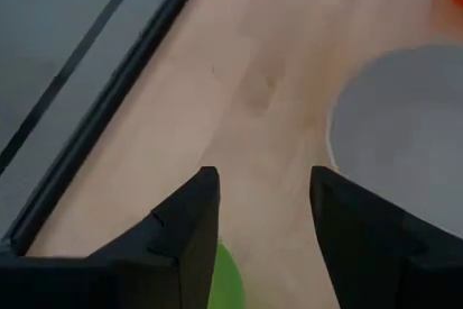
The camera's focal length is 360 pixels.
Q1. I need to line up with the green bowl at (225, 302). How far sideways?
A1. Left by 1.8 centimetres

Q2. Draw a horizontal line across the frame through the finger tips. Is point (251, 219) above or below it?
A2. Below

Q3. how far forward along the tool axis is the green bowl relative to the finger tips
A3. 12.8 centimetres

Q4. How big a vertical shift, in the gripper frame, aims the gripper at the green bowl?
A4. Down by 18.3 centimetres

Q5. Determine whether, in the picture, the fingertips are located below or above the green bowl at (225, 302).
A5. Above

